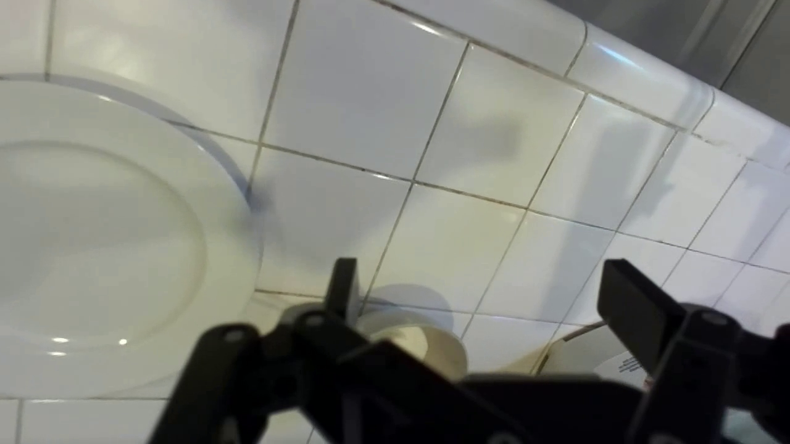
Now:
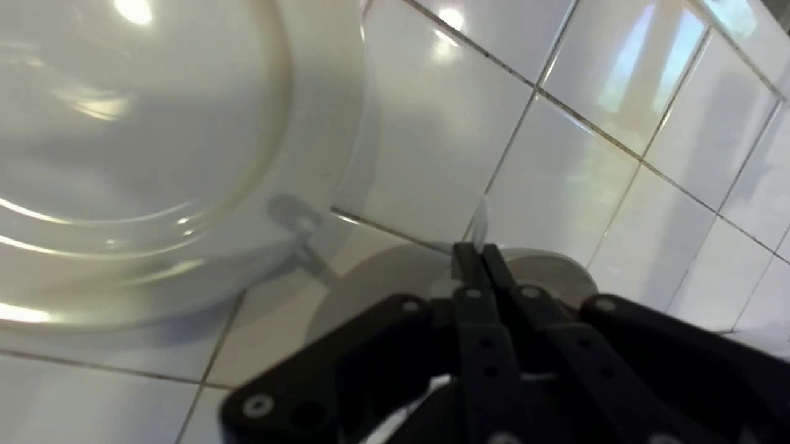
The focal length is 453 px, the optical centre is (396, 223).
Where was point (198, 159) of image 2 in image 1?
[150, 287]
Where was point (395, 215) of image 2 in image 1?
[307, 286]
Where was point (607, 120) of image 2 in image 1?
[485, 187]
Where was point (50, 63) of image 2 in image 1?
[41, 254]
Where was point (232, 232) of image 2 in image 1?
[182, 328]
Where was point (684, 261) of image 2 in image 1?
[585, 270]
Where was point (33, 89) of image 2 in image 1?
[35, 270]
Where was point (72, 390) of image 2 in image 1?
[107, 415]
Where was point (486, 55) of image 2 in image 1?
[363, 170]
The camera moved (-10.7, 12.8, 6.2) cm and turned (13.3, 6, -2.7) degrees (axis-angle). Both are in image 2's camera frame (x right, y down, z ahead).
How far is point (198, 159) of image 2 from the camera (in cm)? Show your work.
Same point in image 1: (150, 287)
Lens distortion: small
Without the rotation = (150, 287) rotated by (-13.3, -6, 2.7) degrees = (60, 394)
Disparity in y = 394 - 159 = 235 px
Pixels from centre = 394 - 223 = 171 px
Depth = (focal length * move down - pixels from centre * move ahead) / disparity = (453 * 12.8 - 171 * 6.2) / 235 = (5798.4 - 1060.2) / 235 = 4738.2 / 235 = 20.2 cm
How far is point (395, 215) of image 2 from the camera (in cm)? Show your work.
Same point in image 1: (307, 286)
Lens distortion: small
Without the rotation = (307, 286) rotated by (-13.3, -6, 2.7) degrees = (243, 396)
Disparity in y = 396 - 215 = 181 px
Pixels from centre = 396 - 223 = 173 px
Depth = (focal length * move down - pixels from centre * move ahead) / disparity = (453 * 12.8 - 173 * 6.2) / 181 = (5798.4 - 1072.6) / 181 = 4725.8 / 181 = 26.1 cm
